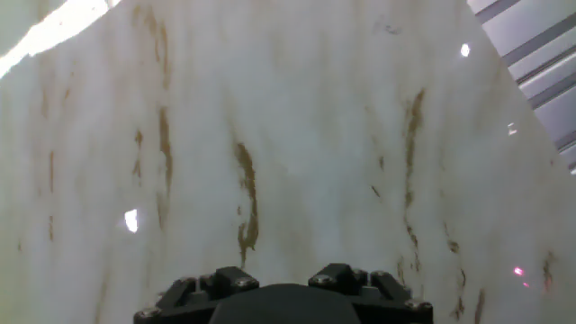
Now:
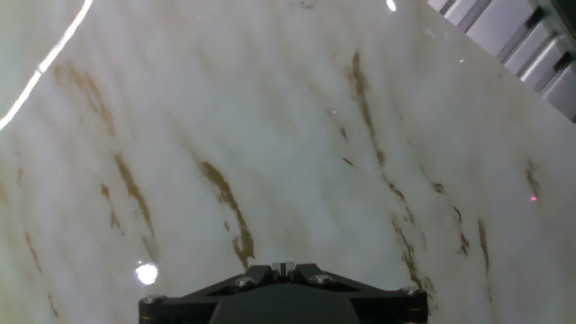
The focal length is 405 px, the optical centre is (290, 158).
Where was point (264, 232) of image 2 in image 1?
[270, 230]
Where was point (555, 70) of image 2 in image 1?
out of view
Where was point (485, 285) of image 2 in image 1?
out of view
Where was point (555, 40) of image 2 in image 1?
out of view
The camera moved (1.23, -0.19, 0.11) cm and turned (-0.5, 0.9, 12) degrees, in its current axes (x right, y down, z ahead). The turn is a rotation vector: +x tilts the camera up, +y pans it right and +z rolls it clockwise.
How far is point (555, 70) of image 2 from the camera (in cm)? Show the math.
Match in image 1: out of view, so can't triangulate
Depth ≈ 32.7 cm
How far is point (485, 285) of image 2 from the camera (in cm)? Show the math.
Match in image 1: out of view, so can't triangulate
Depth ≈ 34.5 cm
